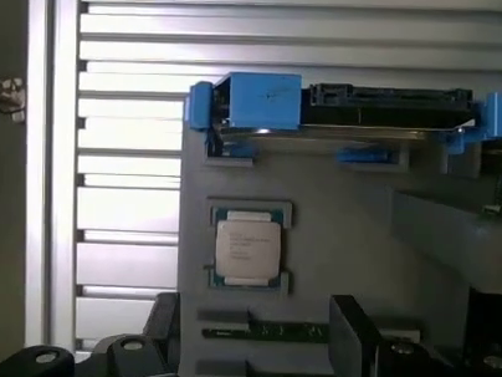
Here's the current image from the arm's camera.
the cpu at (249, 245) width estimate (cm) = 4.3
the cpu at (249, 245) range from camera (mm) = 321
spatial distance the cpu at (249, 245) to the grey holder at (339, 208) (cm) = 6.7
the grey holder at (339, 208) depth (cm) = 33.1
